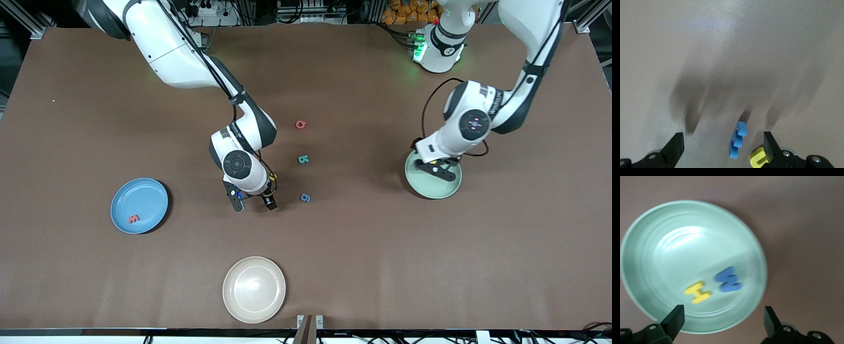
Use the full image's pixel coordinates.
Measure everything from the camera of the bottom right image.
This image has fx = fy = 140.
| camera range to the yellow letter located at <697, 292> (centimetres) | 21.2 |
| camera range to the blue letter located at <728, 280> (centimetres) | 20.3 |
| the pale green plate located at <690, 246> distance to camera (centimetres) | 19.5 |
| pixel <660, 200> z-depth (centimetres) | 18.0 |
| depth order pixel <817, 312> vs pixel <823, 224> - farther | pixel <817, 312> |
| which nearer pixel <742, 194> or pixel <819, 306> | pixel <742, 194> |
